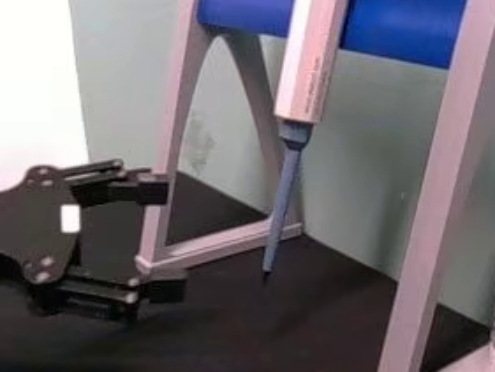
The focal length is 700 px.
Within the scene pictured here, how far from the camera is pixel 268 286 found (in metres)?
0.58

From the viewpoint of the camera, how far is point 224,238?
645 millimetres

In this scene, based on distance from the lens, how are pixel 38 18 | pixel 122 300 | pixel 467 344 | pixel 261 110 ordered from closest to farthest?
1. pixel 122 300
2. pixel 467 344
3. pixel 261 110
4. pixel 38 18

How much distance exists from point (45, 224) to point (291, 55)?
171mm

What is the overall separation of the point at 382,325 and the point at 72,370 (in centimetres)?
22.3

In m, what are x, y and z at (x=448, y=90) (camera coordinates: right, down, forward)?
(0.103, -0.048, 0.354)

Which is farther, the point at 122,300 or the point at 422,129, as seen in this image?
the point at 422,129

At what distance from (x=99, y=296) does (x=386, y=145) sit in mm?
307

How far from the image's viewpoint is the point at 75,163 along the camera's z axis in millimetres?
1156

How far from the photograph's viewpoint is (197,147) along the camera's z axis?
839mm

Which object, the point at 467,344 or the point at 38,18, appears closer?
the point at 467,344

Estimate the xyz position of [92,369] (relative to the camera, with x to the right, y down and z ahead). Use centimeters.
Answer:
(-10.3, 12.2, 46.3)

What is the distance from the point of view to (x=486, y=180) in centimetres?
48.9

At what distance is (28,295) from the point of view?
34.8cm

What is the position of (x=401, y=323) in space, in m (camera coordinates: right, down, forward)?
(0.085, 0.076, 0.374)

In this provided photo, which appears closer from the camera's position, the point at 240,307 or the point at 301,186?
the point at 240,307

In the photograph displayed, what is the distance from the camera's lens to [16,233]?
35.9 centimetres

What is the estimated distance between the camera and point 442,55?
0.37m

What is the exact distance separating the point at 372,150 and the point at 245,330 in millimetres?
191

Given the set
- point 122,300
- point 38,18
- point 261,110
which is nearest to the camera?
point 122,300

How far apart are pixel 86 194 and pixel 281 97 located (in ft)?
0.41

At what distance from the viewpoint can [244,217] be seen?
735 millimetres

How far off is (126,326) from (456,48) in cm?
31.0
